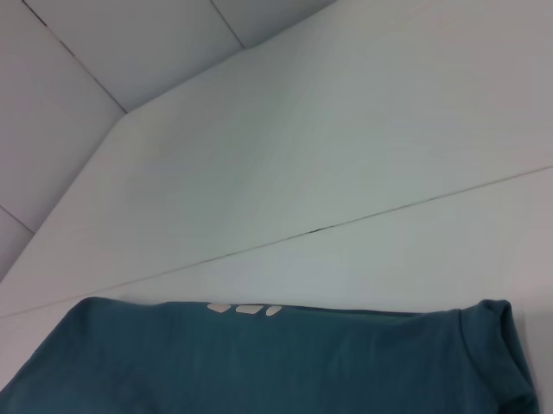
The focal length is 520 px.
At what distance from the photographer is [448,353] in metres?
0.323

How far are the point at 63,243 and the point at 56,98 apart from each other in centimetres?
40.6

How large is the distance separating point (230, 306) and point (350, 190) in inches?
6.36

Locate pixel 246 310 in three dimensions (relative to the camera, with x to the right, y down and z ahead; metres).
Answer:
(-0.032, 0.092, 0.474)

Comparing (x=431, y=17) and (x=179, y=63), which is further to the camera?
(x=179, y=63)

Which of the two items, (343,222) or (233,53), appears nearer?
(343,222)

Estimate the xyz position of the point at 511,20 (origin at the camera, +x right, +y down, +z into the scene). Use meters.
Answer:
(0.243, -0.200, 0.558)

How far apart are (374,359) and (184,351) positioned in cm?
20.4

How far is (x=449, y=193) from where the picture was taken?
0.430 meters

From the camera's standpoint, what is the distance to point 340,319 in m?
0.399

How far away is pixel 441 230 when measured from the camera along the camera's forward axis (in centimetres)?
40.7

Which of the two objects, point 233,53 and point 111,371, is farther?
point 233,53

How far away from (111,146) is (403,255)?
88.7cm

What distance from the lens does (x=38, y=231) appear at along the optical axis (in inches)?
40.57

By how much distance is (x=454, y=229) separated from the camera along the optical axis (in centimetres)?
40.0

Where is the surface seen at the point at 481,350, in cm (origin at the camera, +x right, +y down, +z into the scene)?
(11.6, 8.2, 30.7)

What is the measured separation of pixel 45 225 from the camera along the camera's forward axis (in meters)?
1.030

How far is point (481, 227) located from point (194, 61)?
2.831 ft

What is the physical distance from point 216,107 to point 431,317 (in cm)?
66.1

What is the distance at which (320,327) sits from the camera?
0.406 metres

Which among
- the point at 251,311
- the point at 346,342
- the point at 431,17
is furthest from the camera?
the point at 431,17

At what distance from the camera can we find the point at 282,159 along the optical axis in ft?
2.108

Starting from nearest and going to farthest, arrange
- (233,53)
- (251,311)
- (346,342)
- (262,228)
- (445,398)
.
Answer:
(445,398) → (346,342) → (251,311) → (262,228) → (233,53)
